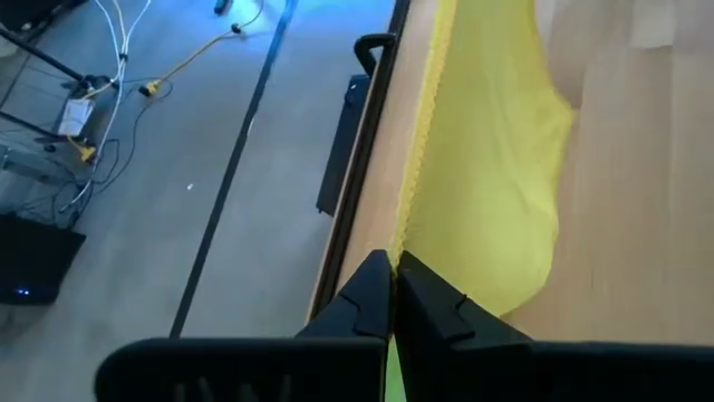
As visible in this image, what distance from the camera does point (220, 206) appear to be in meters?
1.92

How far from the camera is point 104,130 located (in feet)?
8.69

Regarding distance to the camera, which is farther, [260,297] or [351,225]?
[260,297]

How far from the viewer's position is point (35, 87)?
122.22 inches

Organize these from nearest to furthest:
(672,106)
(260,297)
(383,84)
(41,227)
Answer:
(672,106)
(383,84)
(260,297)
(41,227)

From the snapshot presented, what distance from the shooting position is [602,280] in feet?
1.31

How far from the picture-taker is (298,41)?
214.8 centimetres

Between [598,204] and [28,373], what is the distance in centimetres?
285.9

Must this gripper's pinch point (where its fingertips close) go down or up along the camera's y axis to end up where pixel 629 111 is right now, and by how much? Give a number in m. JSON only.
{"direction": "up", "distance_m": 0.136}

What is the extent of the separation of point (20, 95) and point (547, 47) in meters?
4.26

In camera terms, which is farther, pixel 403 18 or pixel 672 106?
pixel 403 18

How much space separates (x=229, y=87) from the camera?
224.7 centimetres

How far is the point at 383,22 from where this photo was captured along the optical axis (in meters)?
1.91

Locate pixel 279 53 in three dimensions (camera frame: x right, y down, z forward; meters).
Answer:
(-0.490, -0.916, 2.175)

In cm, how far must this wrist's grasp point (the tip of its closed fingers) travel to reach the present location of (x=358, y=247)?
43.0

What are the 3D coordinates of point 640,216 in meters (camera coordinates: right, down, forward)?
(0.318, 0.013, 0.405)

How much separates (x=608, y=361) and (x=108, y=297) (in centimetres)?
250.1

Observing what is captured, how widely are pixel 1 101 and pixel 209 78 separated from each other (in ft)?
7.47

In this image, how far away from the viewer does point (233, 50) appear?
237.0 cm

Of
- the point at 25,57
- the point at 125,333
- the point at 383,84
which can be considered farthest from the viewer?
the point at 25,57

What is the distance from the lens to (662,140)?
1.388 ft

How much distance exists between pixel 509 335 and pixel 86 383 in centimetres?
244.7

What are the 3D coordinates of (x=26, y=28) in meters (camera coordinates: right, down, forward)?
(-3.082, -1.623, 3.306)

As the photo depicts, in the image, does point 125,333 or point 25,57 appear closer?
point 125,333

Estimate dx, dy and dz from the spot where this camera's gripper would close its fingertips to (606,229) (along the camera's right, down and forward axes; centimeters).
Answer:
(27.5, 1.0, 30.5)

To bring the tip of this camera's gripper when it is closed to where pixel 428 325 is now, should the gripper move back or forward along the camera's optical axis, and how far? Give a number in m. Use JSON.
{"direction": "back", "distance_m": 0.043}

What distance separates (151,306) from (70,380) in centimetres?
59.9
